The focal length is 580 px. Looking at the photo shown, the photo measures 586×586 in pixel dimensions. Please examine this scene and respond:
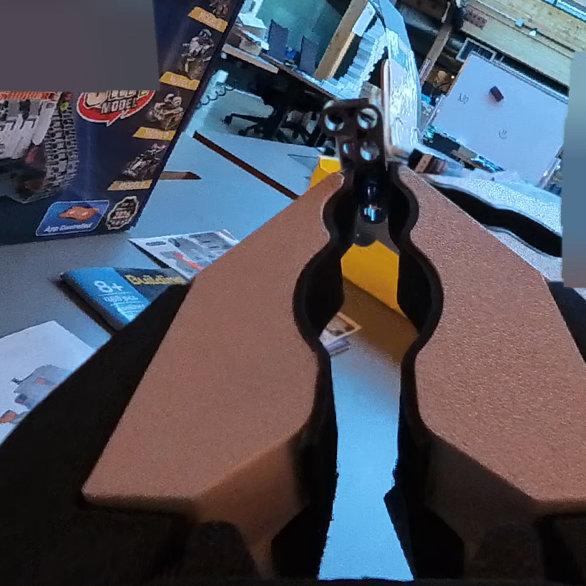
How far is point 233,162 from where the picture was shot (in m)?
0.940

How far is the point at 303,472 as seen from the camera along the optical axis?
0.075m

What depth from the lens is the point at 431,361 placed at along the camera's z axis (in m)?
0.080

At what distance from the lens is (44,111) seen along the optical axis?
13.02 inches

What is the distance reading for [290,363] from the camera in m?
0.084

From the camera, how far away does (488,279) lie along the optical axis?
93 millimetres
